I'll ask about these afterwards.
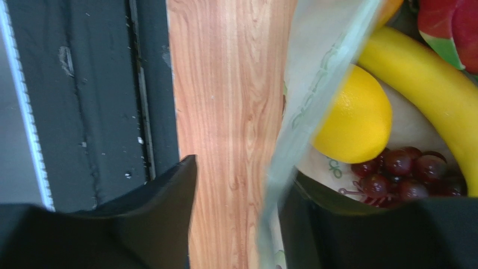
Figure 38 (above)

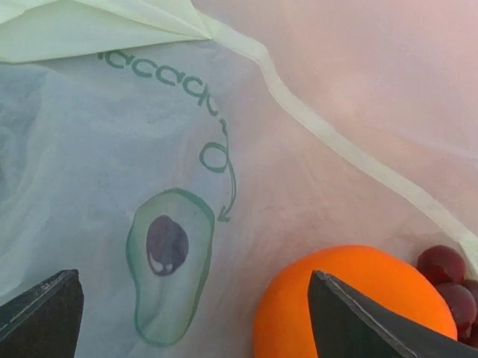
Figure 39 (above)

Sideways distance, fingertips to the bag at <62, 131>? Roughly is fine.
2in to the left
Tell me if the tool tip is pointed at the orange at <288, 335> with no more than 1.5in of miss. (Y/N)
N
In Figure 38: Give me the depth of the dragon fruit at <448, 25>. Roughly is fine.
6in
